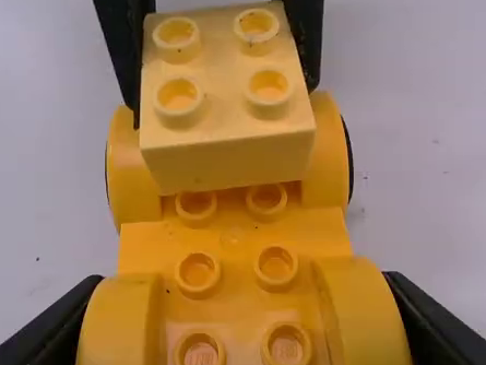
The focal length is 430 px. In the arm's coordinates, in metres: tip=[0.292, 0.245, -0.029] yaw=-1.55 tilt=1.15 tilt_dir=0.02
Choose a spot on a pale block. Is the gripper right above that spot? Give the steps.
Pale block: at (224, 93)
Where the gripper would land: (249, 298)
Error right in the image ~ -0.004 m
Error up in the image ~ 0.027 m
Image right, in the arm's axes = (cos(yaw), sin(yaw)) = (cos(-1.55), sin(-1.55)) = (0.021, -1.000)
Image up, in the arm's axes = (-sin(yaw), cos(yaw)) = (1.000, 0.021)
Move = error right * image right + error up * image up = -0.004 * (0.021, -1.000) + 0.027 * (1.000, 0.021) = (0.027, 0.005) m
New position = tip + move = (0.292, 0.245) + (0.027, 0.005) = (0.319, 0.250) m
Distance to move = sqrt(0.027**2 + 0.005**2) = 0.027 m
Lined up (within 0.02 m)? 0.027 >= 0.02, so no
